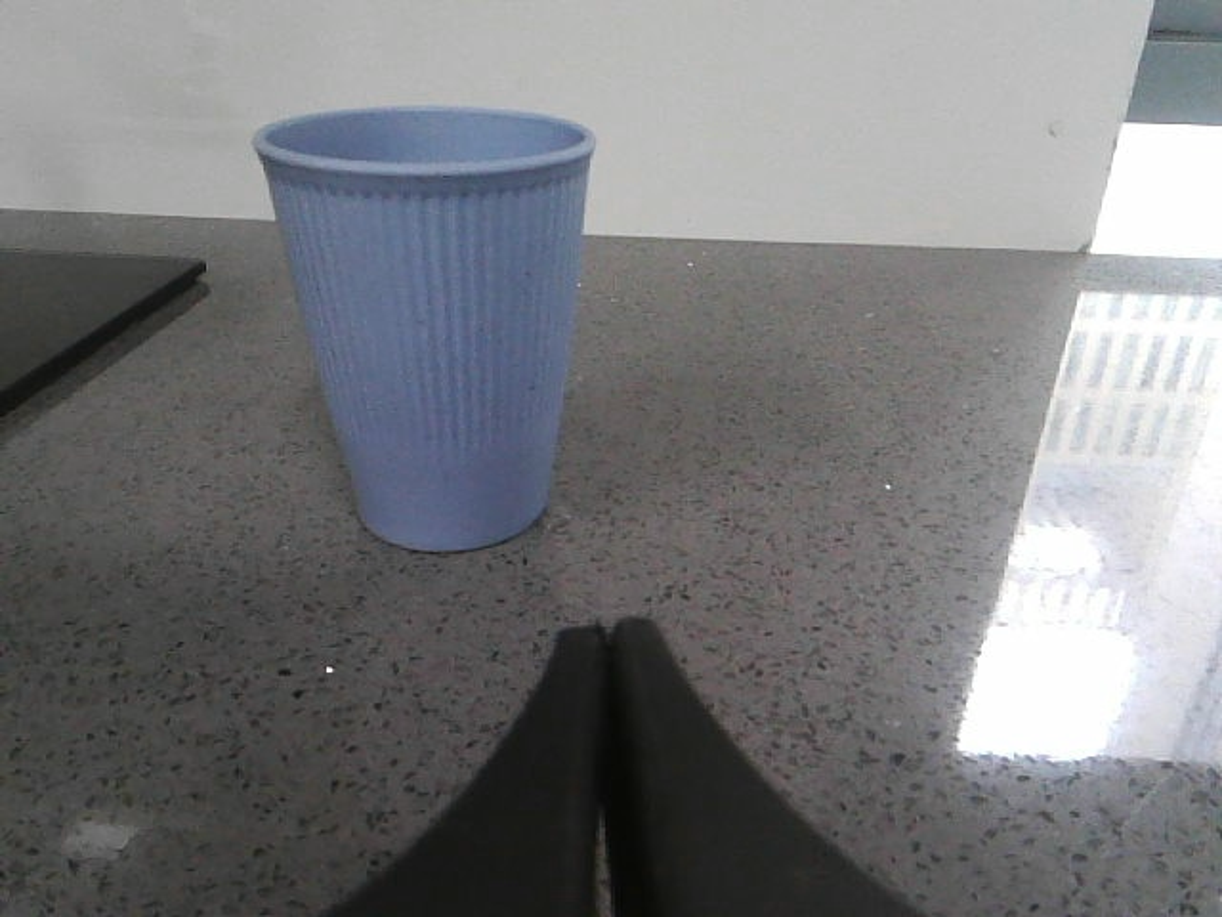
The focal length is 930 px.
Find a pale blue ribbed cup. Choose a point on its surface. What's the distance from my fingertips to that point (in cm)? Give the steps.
Where the fingertips would meet: at (623, 692), depth ≈ 11.7 cm
Pale blue ribbed cup: at (436, 325), depth ≈ 21.8 cm
Ahead = object depth - fingertip depth = 21.8 - 11.7 = 10.1 cm
Right of the fingertips ≈ -4.3 cm
Down from the fingertips ≈ -5.8 cm
Distance = sqrt(ahead^2 + right^2 + down^2) = sqrt(10.1^2 + (-4.3)^2 + (-5.8)^2) = 12.4 cm
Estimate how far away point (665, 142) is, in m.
0.53
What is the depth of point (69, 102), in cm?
53.5
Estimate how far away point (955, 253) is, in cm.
52.6
